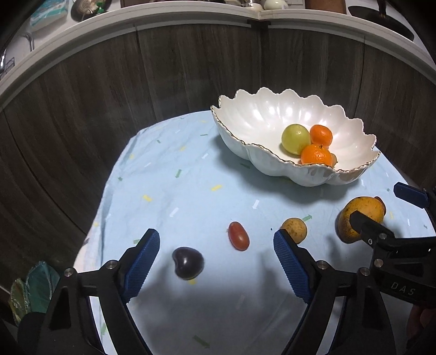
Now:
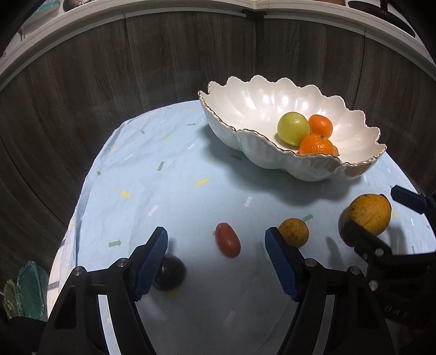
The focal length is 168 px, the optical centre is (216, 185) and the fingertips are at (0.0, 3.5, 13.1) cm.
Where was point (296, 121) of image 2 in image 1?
[298, 132]
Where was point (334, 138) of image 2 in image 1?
[334, 146]
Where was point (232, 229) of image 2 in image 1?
[243, 227]
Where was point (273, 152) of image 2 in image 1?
[277, 163]
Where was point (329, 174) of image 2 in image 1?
[324, 180]
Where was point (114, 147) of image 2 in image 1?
[132, 155]
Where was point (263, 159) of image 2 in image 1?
[268, 168]
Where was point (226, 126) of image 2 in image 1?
[236, 140]
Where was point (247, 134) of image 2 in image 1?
[255, 148]
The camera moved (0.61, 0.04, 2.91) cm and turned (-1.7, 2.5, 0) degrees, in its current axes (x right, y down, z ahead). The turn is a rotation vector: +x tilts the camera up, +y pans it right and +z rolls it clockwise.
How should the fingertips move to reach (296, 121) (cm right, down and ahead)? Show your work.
Same point in image 1: (298, 132)
Lens distortion: too large to triangulate
Estimated depth: about 19.2 cm
Right of the camera: about 10.6 cm
Down from the camera: about -8.4 cm
Offset = (right, down, depth) - fingertips = (10.6, -8.4, 19.2) - (0.0, 3.5, 13.1) = (10.6, -11.9, 6.1) cm
Between the fingers? no
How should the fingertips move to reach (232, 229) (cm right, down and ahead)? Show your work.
Same point in image 1: (243, 227)
Lens distortion: small
Without the rotation = (243, 227) rotated by (1.7, -2.5, 0) degrees = (235, 222)
Disparity in y = 222 - 229 = -7 px, too small to triangulate
Estimated depth: about 13.9 cm
Right of the camera: about 1.4 cm
Down from the camera: about 3.8 cm
Offset = (right, down, depth) - fingertips = (1.4, 3.8, 13.9) - (0.0, 3.5, 13.1) = (1.4, 0.3, 0.8) cm
Between the fingers? maybe
